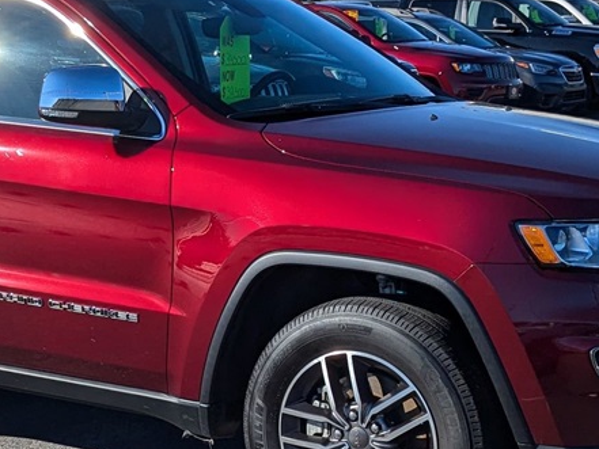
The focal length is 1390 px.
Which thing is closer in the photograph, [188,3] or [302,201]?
[302,201]

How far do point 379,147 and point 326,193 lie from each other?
0.81ft

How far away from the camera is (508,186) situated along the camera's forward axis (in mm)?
3955

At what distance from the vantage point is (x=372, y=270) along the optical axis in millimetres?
4031

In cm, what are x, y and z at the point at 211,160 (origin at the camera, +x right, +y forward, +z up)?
(-27, 427, 20)

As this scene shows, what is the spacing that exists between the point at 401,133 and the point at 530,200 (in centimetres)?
62

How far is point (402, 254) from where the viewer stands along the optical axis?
13.1 ft

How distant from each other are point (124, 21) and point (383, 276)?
4.29ft

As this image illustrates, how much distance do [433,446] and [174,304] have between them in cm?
92

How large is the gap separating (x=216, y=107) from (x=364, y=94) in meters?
0.78

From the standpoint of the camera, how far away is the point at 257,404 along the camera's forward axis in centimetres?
424

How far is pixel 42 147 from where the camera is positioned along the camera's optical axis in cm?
453

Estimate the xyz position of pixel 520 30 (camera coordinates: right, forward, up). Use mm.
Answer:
(3427, 22275, 3018)

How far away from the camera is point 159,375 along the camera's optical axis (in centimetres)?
440

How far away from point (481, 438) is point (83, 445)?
6.16ft

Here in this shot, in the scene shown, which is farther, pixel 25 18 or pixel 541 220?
pixel 25 18

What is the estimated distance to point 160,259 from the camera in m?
4.33

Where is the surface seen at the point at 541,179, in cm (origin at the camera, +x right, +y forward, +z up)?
(67, 399, 12)

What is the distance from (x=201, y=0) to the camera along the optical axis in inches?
204

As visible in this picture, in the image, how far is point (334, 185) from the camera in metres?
4.09
